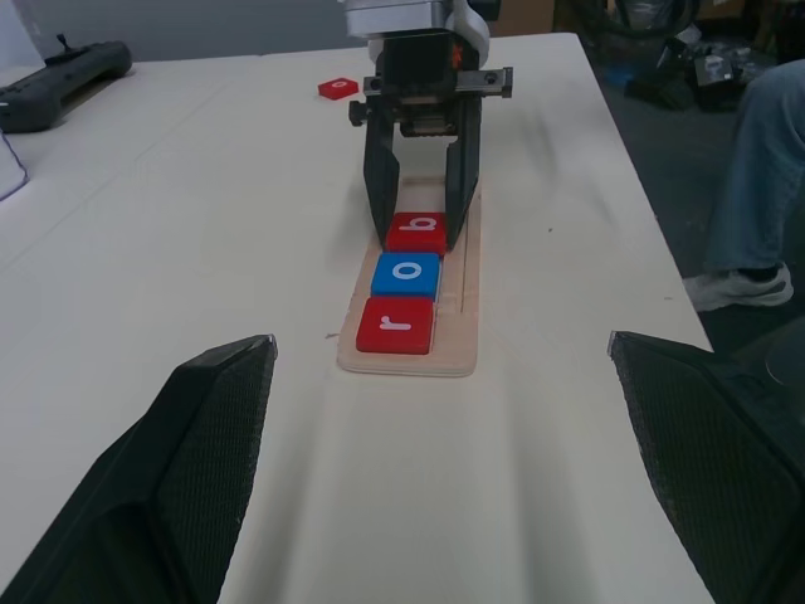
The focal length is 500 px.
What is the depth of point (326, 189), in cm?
32.7
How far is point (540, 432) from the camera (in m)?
0.179
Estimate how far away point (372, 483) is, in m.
0.170
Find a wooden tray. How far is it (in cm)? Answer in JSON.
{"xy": [454, 351], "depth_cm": 20.7}
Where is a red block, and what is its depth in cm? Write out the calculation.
Position in the image: (395, 324)
Edge pixels: (360, 325), (432, 325)
Size in pixels = 432 - 360 = 72 px
True size ≈ 3.1 cm
Depth = focal length · true size / size in pixels = 500 · 3.1 / 72 = 21.5 cm
